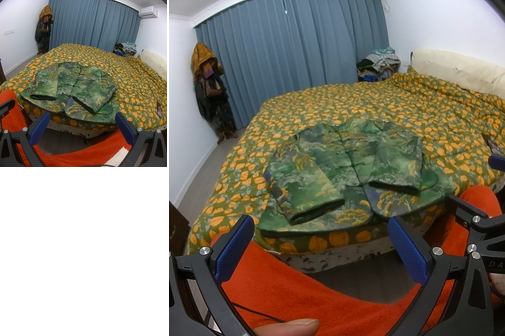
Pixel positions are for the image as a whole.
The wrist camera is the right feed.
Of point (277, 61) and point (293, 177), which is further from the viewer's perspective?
point (277, 61)

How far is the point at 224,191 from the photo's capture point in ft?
1.73

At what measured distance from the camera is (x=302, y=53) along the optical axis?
6.648ft

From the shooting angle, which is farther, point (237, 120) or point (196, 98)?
point (237, 120)

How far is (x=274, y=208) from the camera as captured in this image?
0.39 meters

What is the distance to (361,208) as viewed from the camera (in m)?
0.37

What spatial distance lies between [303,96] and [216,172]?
1386 millimetres

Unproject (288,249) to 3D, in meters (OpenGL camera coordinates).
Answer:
(-0.115, -0.199, -0.341)

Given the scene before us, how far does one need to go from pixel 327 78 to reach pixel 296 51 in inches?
27.18

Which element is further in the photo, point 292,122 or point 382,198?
point 292,122

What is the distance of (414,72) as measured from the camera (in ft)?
5.23

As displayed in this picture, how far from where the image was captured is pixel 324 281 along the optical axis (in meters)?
0.64

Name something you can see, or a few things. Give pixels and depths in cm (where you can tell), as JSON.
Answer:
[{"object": "green printed jacket", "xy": [347, 170], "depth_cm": 50.3}, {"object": "bed", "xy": [451, 116], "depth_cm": 88.1}, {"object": "orange fleece", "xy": [295, 284], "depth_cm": 22.3}, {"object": "cream pillow", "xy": [463, 70]}]

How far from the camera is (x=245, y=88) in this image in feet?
7.02

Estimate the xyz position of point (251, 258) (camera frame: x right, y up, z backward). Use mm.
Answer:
(-165, -181, -247)

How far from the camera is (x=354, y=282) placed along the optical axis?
0.62 m

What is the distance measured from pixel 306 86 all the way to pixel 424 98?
6.262 ft

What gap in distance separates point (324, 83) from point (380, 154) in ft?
7.86
